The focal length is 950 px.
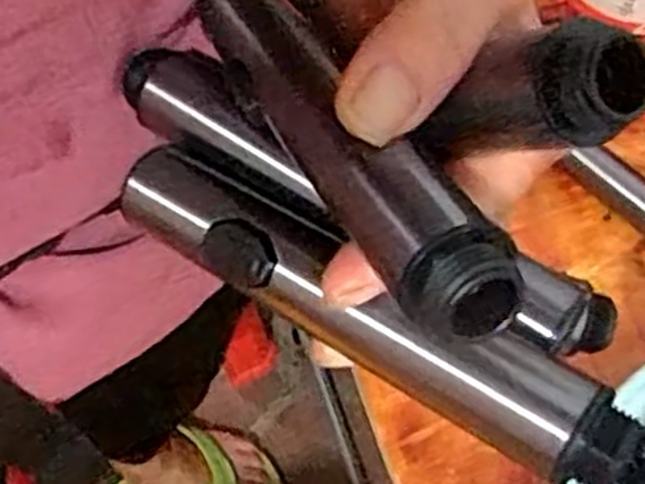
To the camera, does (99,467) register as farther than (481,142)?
Yes

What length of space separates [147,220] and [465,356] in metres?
0.100

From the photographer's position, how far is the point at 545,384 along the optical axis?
0.221 metres

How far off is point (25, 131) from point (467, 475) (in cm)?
31.2

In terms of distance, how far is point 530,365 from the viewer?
0.224 metres

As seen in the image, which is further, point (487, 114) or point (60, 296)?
point (60, 296)

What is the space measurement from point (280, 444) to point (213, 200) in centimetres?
94.3

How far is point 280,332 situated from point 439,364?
99.9 cm

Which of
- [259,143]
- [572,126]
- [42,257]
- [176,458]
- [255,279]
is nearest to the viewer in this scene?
[572,126]

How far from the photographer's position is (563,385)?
0.722 feet

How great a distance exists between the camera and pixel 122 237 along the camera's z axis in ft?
1.064

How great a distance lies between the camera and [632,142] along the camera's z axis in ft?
1.933

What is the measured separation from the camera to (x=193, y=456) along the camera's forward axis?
1.096m

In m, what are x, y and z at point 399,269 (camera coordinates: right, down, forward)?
(0.016, 0.006, 0.201)

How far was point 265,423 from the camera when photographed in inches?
46.55

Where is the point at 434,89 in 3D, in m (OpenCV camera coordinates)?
(0.025, -0.034, 0.213)

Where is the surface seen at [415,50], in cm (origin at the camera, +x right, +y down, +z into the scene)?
(2.1, -4.3, 21.2)

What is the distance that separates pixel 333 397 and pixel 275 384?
79 millimetres

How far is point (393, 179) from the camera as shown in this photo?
210mm

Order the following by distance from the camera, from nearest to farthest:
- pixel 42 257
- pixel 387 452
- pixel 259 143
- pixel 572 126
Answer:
pixel 572 126 < pixel 259 143 < pixel 42 257 < pixel 387 452

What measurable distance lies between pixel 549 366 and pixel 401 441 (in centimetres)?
28.9

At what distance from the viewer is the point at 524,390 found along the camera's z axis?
222mm

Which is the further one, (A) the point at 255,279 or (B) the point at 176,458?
(B) the point at 176,458
